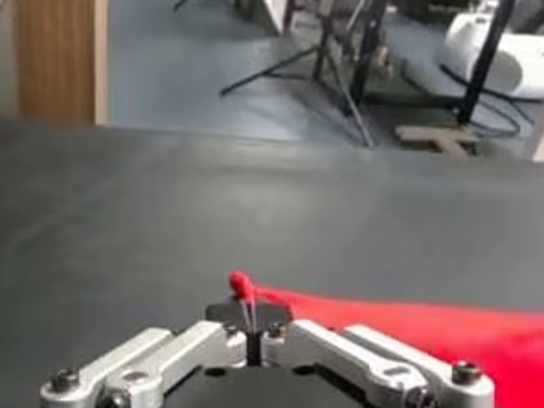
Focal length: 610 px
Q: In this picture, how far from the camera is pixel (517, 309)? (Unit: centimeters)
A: 37.2 cm
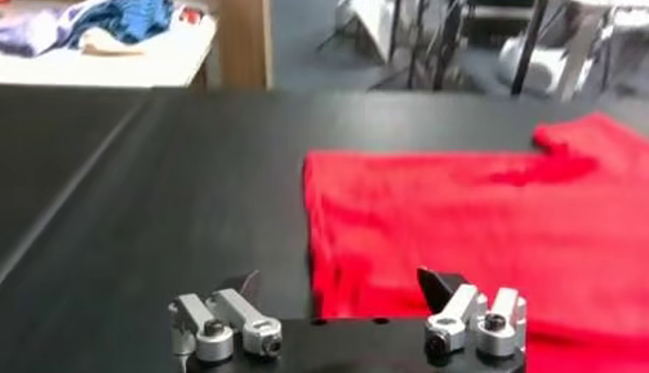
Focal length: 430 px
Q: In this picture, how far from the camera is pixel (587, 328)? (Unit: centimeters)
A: 31.5 cm
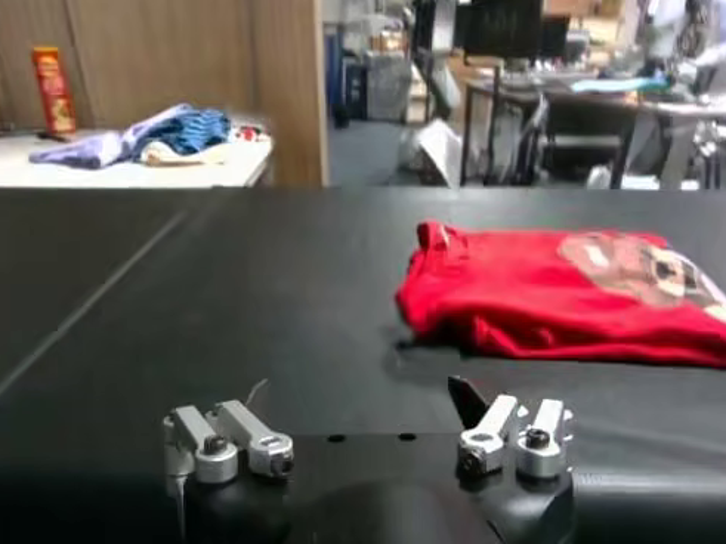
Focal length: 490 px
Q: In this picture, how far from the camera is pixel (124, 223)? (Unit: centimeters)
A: 62.2 cm
